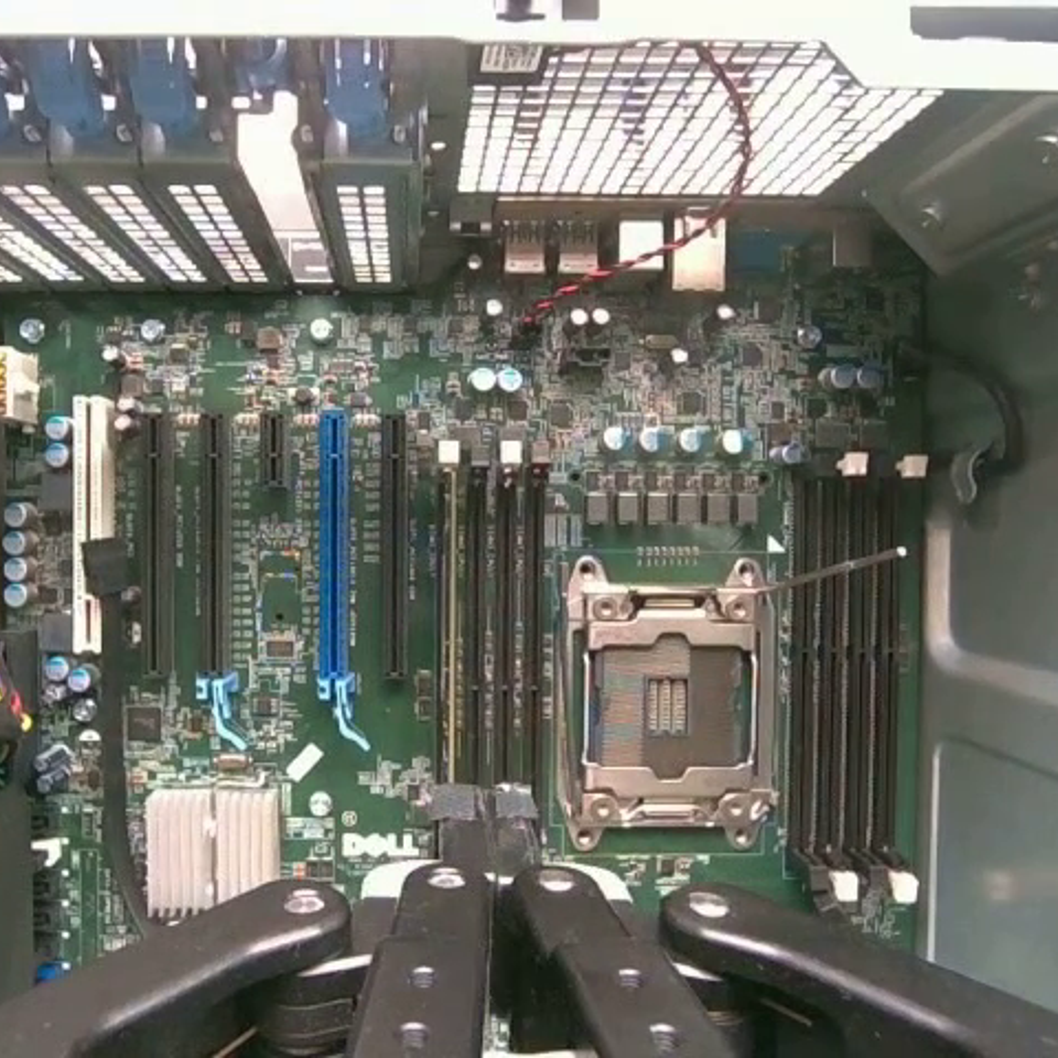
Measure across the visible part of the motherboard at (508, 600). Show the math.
Physical size ≈ 31.9 cm
Endpoints: (12, 612), (918, 591)
Size in pixels = √((918 − 12)² + (612 − 591)²) = 906 px
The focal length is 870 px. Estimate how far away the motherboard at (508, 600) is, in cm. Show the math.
Depth = focal length × physical size ÷ size in pixels = 870 × 31.9 ÷ 906 = 30.6 cm
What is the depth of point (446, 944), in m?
0.090
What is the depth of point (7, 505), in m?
0.300
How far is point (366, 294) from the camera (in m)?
0.302
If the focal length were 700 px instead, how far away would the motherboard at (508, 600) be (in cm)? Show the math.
Depth = focal length × physical size ÷ size in pixels = 700 × 31.9 ÷ 906 = 24.6 cm
